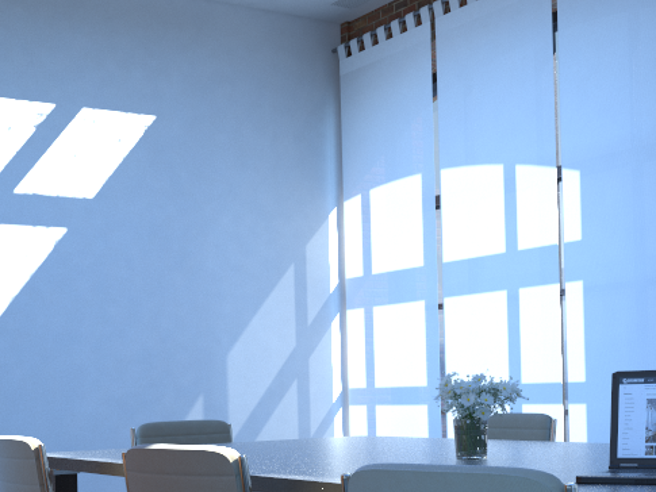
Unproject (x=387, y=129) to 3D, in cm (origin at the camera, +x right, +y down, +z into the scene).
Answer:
(45, -87, 915)

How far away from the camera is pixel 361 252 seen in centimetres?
939

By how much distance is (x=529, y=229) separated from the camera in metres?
7.70

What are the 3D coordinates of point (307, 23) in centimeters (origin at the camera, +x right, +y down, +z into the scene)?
(-15, -174, 978)

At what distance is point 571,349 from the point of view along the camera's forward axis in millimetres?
7300

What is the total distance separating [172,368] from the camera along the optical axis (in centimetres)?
882

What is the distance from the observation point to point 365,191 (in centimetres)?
937

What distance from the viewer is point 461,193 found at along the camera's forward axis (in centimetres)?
833

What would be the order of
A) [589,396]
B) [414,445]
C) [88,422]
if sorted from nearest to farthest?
[414,445] → [589,396] → [88,422]

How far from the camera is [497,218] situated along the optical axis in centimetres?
799

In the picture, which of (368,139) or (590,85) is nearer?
(590,85)

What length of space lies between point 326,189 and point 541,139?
8.10 ft

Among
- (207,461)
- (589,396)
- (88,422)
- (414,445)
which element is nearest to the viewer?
(207,461)

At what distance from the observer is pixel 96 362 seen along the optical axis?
853 centimetres

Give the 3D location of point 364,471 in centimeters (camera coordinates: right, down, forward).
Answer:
(7, 42, 222)

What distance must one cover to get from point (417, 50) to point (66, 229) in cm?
279

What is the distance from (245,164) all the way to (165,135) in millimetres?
662

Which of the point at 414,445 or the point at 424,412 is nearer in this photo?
the point at 414,445

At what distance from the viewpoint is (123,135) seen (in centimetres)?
885

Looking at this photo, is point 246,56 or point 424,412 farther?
point 246,56

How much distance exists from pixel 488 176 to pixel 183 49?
8.48ft

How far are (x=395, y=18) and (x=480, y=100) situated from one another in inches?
56.1

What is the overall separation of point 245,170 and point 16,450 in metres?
5.15
